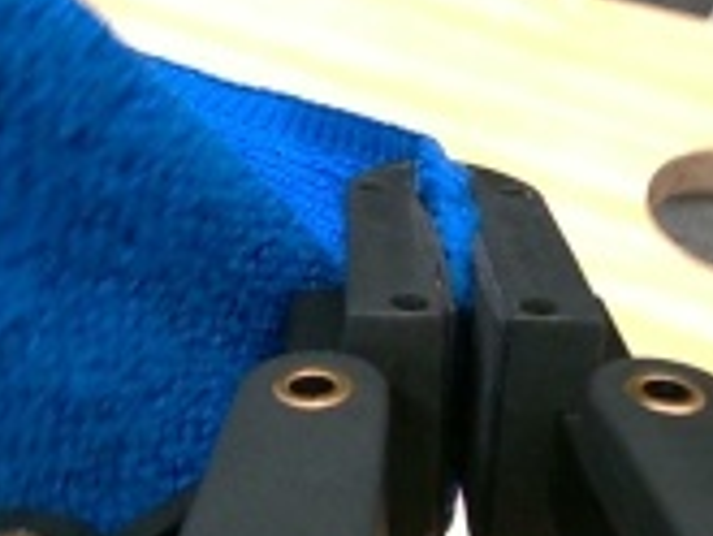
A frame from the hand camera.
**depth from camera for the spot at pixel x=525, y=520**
It's roughly 8 centimeters from the lens.

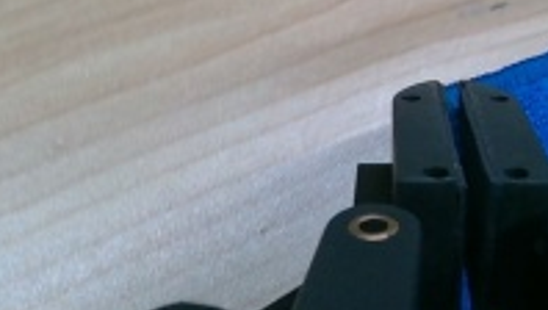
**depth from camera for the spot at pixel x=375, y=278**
It's roughly 6 centimeters from the lens.

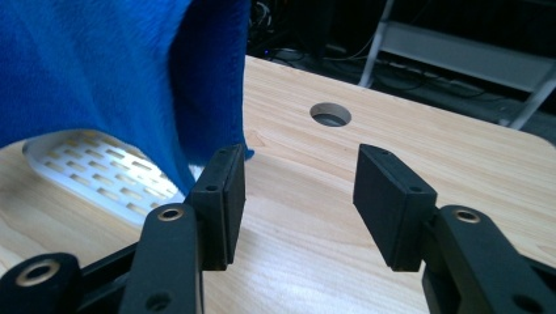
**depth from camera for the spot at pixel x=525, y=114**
It's roughly 126 centimeters from the lens.

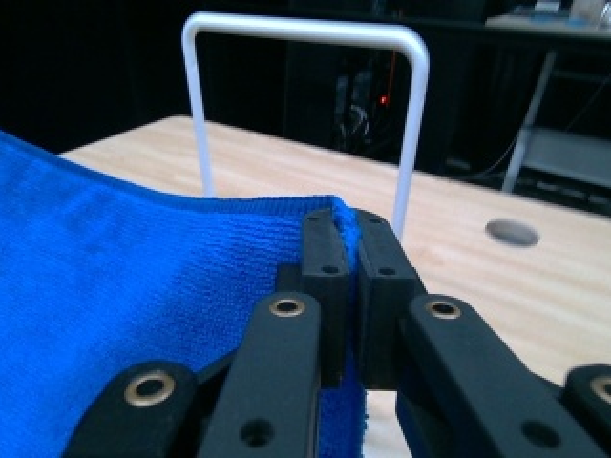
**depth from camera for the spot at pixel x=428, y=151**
It's roughly 164 centimeters from the lens.

